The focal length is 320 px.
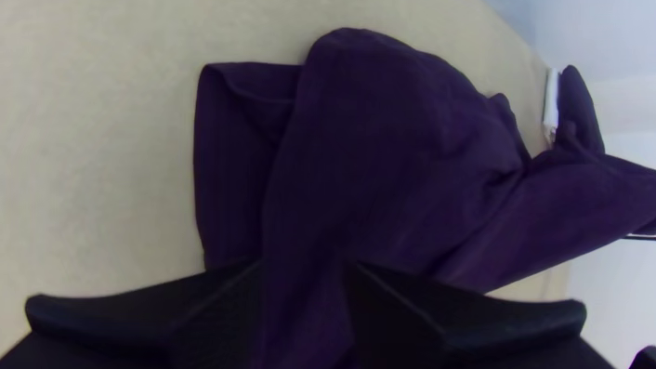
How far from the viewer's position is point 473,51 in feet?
1.10

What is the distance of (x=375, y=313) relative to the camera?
79 millimetres

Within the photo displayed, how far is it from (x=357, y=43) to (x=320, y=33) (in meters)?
0.03

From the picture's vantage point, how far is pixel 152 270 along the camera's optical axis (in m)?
0.15

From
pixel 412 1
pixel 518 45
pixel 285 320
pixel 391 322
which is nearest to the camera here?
pixel 391 322

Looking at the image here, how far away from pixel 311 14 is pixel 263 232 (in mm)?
156

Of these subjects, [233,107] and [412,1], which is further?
[412,1]

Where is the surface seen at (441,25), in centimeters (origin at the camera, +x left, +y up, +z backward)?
(-12.5, 17.0, -30.1)

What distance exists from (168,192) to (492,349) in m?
0.16

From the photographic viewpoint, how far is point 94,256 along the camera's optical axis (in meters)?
0.13

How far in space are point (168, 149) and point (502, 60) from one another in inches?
17.14

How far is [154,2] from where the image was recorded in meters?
0.15

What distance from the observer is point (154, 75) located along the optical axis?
0.496 ft

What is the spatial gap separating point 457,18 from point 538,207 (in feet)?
0.77

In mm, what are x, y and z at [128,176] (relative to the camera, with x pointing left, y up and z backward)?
(104, 4, -145)

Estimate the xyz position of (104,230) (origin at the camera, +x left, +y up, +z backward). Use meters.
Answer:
(0.116, -0.025, -0.136)

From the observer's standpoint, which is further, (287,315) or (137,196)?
(287,315)

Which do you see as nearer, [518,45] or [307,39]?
[307,39]

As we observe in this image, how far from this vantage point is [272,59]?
7.57 inches

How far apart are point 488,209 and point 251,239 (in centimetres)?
20.3

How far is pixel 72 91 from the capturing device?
12.5 centimetres

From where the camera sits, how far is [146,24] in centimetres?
14.6

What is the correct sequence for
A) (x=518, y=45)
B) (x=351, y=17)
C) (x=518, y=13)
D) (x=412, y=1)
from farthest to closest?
1. (x=518, y=13)
2. (x=518, y=45)
3. (x=412, y=1)
4. (x=351, y=17)
